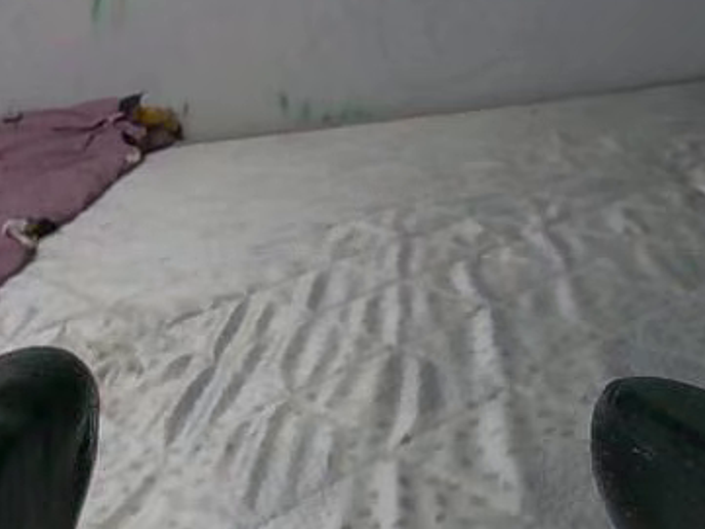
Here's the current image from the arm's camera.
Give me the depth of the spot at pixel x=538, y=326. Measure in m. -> 0.605
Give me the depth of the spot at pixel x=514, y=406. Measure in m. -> 0.499
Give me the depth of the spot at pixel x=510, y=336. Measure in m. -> 0.595
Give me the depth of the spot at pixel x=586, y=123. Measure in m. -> 1.230
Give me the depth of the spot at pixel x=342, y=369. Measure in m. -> 0.570
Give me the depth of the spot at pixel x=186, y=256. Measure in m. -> 0.863
